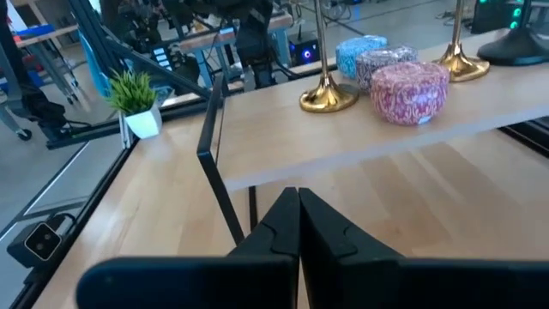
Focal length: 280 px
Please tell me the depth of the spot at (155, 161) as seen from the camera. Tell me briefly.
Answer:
59.7 cm or so.
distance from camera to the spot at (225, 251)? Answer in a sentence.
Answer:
It's about 35.7 cm away.
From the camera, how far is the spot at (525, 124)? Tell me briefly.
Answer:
Somewhere near 41.6 cm.
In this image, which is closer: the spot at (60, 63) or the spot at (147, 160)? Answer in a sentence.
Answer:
The spot at (147, 160) is closer.
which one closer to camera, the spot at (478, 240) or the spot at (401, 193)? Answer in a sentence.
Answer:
The spot at (478, 240) sits closer.
